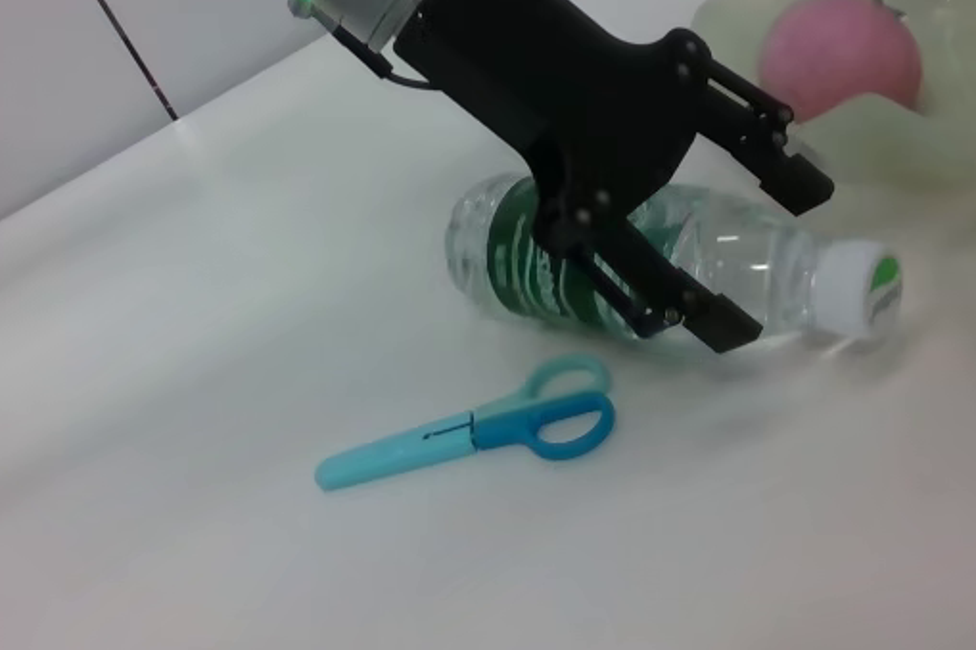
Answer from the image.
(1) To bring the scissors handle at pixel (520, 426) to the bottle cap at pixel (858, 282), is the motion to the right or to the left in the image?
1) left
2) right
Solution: 2
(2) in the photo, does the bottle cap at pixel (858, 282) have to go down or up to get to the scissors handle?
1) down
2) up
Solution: 1
